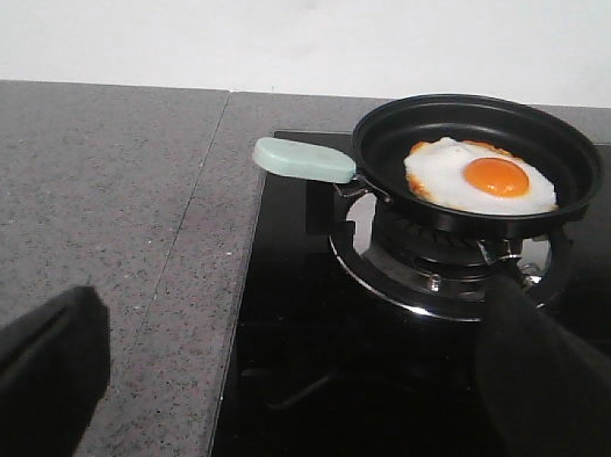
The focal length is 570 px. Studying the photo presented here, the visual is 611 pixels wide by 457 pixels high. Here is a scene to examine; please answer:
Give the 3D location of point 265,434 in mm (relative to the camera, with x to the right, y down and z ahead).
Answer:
(-21, 109, 308)

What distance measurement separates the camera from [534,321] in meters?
0.091

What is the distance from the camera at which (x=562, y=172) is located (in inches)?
15.72

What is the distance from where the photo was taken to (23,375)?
7.6cm

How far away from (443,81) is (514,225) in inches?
14.41

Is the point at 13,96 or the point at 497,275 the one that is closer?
the point at 497,275

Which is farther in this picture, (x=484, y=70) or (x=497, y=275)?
(x=484, y=70)

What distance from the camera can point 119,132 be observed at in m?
0.577

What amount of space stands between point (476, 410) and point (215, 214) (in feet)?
0.831

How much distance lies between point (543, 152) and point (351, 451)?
26.2cm

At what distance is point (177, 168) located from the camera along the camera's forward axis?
0.527m

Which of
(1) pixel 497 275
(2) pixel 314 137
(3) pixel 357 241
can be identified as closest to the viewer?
(1) pixel 497 275

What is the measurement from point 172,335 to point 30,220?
0.178 meters

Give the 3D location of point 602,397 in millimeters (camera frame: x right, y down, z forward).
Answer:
(39, 22, 75)

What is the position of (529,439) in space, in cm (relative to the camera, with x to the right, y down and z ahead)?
(3.5, 3.3, 9.0)

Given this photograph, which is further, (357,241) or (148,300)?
(357,241)

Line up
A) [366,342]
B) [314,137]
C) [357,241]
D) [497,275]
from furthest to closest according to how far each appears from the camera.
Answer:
[314,137], [357,241], [497,275], [366,342]

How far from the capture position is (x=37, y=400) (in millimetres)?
79

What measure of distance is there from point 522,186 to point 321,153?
13.8cm

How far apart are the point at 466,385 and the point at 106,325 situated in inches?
10.93

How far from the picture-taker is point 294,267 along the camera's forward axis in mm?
416

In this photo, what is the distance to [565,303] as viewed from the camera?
1.288 feet

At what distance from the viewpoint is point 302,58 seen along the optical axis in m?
0.639
